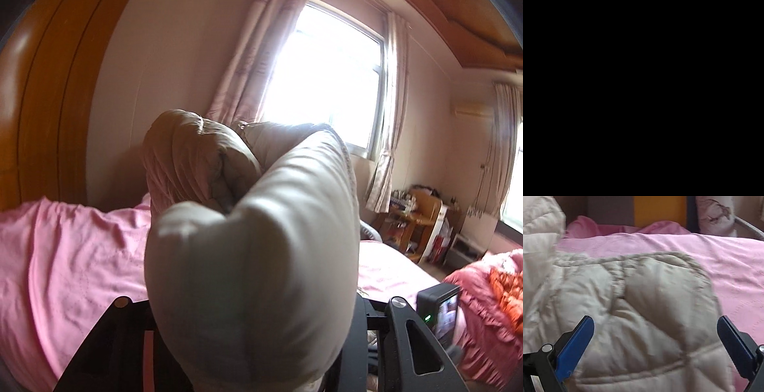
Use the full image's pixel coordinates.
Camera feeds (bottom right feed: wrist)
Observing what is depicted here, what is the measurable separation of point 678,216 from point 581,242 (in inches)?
30.38

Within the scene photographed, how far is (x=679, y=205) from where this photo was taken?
0.939 metres

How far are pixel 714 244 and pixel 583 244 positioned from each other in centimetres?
46.1

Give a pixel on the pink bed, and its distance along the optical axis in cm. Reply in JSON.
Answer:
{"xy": [751, 271], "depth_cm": 32.6}

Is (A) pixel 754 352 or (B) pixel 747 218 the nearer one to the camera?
(A) pixel 754 352

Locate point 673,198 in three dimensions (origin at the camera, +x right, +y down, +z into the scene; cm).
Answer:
(21.3, -68.6, 92.0)

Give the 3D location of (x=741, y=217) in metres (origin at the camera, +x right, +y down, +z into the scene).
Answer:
(1.063, -0.806, 1.227)

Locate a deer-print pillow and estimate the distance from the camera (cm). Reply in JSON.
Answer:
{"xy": [712, 205], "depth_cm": 83.3}

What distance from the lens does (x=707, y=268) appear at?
0.353m

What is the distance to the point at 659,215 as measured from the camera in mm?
982

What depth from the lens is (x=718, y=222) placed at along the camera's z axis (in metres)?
0.878

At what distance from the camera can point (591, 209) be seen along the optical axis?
3.238ft

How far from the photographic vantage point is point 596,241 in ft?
1.684

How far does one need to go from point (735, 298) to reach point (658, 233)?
0.767 metres

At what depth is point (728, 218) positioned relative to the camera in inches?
34.32

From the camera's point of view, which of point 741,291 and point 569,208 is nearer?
point 741,291

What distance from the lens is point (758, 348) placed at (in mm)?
63

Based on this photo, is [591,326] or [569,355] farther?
[591,326]

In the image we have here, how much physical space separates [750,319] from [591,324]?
0.270 metres
